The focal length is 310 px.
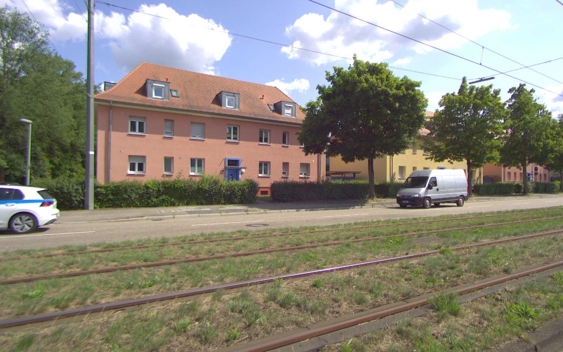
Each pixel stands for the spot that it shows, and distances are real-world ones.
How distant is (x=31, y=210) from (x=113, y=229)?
254 cm

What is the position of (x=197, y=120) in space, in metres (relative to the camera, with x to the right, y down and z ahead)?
(-7.00, -4.47, 26.21)

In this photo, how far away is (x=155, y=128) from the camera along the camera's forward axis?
24.3 meters

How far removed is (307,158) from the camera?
103ft

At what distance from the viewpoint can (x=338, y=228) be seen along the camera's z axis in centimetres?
815

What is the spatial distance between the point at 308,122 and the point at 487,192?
1035 inches

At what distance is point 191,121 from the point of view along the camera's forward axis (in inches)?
1023

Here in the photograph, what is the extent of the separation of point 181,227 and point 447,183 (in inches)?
703

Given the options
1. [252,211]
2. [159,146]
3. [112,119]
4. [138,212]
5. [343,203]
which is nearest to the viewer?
[138,212]

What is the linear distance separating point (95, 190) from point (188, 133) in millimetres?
10092

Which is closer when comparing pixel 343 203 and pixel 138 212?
pixel 138 212

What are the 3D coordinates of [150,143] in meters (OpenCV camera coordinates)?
(-10.02, -2.42, 24.12)

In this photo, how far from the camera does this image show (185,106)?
979 inches

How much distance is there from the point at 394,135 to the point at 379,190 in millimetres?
8817

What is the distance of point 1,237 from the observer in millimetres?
8219

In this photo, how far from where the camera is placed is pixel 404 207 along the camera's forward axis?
1753 cm

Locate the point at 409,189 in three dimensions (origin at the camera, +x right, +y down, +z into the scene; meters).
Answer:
(8.31, 0.81, 20.11)

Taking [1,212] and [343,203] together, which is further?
[343,203]

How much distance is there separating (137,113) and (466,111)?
31.8 meters

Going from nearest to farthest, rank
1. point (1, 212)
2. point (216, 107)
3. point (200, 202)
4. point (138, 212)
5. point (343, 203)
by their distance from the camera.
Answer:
point (1, 212) < point (138, 212) < point (200, 202) < point (343, 203) < point (216, 107)

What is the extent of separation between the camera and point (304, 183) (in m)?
23.3

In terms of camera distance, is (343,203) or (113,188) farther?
(343,203)

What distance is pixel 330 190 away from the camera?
81.3ft
